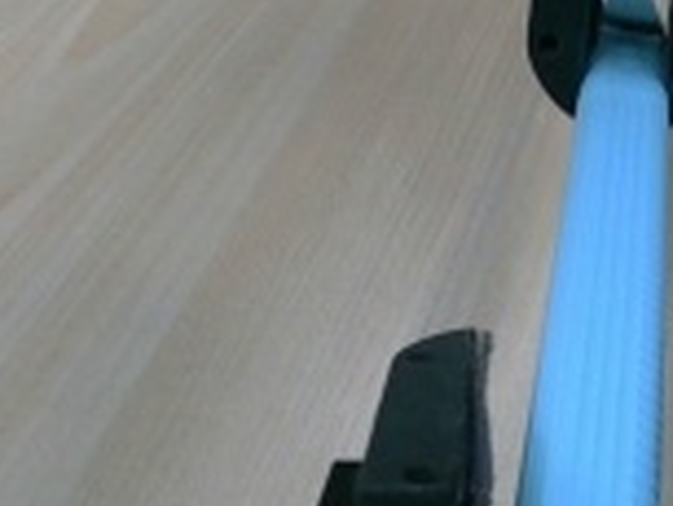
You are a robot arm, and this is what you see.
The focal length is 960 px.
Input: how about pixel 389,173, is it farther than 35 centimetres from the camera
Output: no
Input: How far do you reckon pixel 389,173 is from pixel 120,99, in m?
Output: 0.071 metres
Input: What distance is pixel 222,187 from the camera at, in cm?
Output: 21.2 centimetres
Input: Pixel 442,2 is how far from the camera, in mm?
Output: 244 millimetres
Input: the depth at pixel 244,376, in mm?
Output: 176 millimetres
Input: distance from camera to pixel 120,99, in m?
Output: 0.238 metres
